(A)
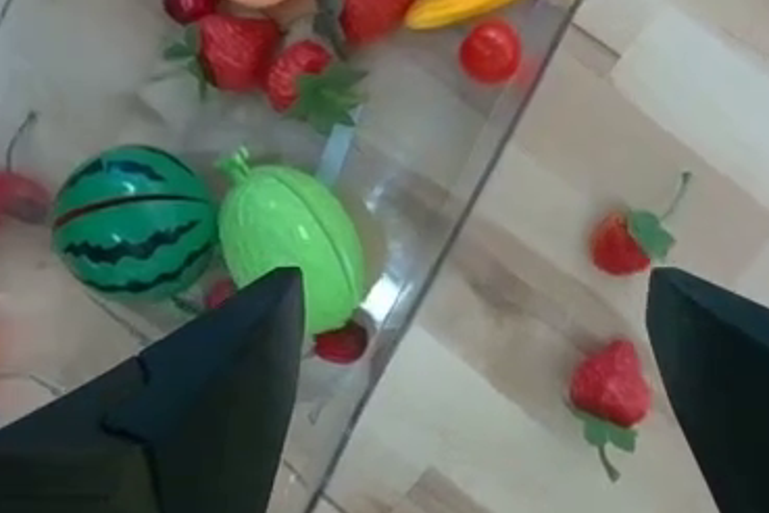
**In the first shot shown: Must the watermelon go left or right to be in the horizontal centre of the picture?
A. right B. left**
A

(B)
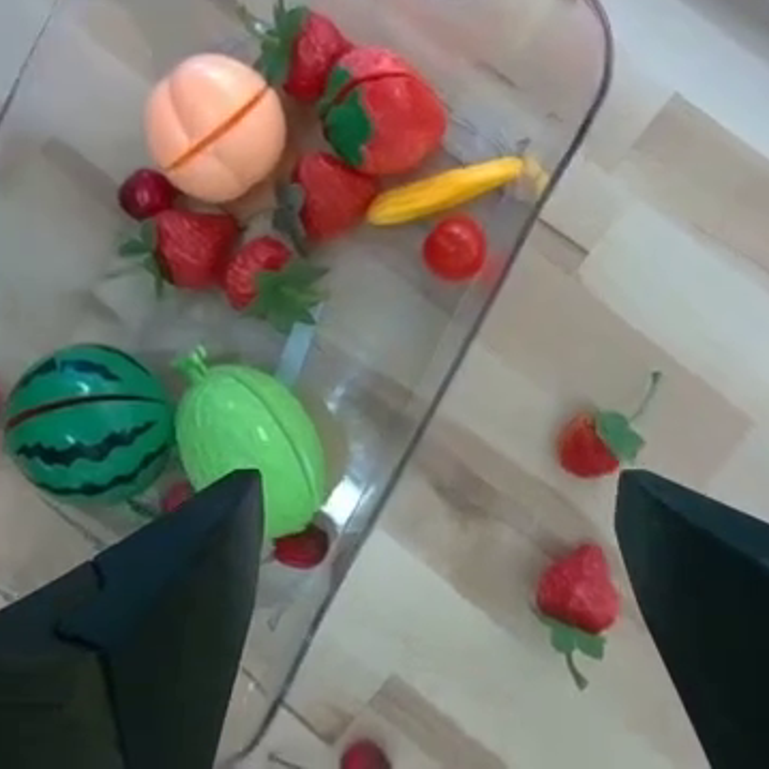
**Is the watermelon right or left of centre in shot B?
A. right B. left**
B

